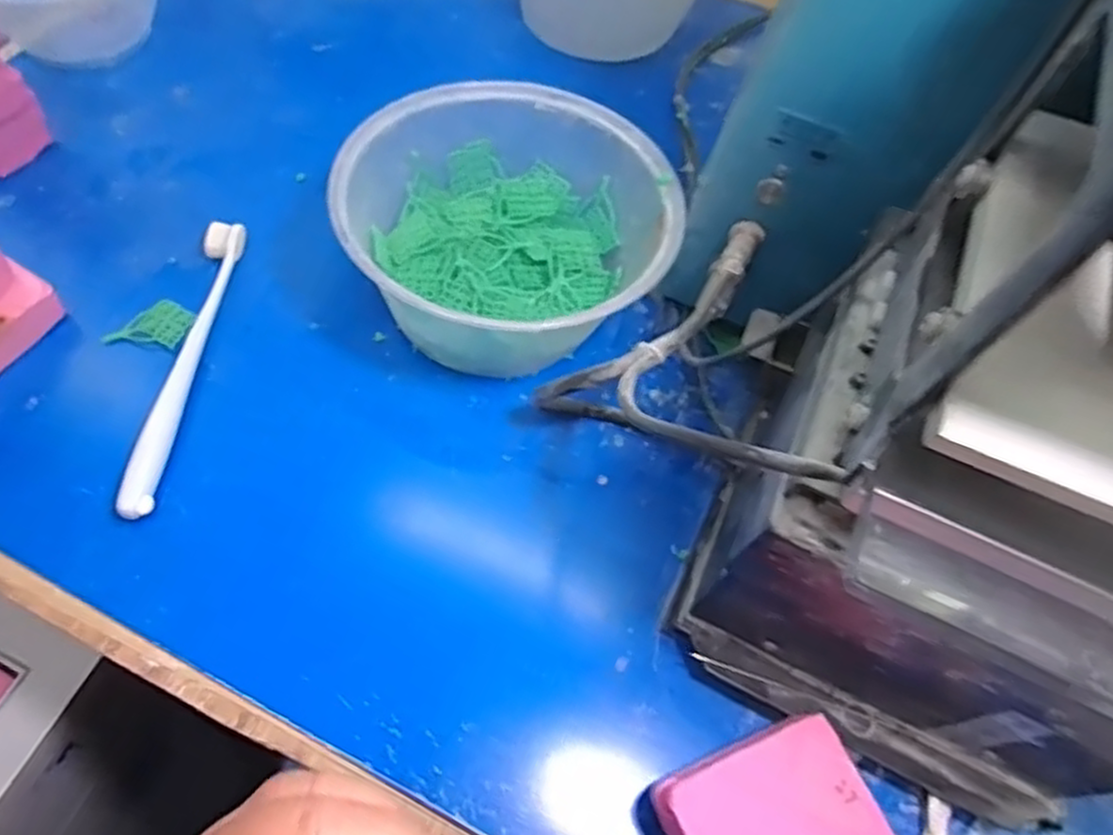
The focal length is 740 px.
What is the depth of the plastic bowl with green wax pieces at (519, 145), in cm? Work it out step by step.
Edge pixels: (329, 219), (685, 219)
Real size across the line of sight ~ 19.0 cm
Apparent size = 685 - 329 = 356 px
Depth = focal length * real size / apparent size = 740 * 19.0 / 356 = 39.5 cm
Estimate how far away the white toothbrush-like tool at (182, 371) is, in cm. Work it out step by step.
Edge pixels: (232, 223), (128, 520)
Real size across the line of sight ~ 16.3 cm
Apparent size = sqrt((232 - 128)**2 + (520 - 223)**2) = 315 px
Depth = focal length * real size / apparent size = 740 * 16.3 / 315 = 38.3 cm
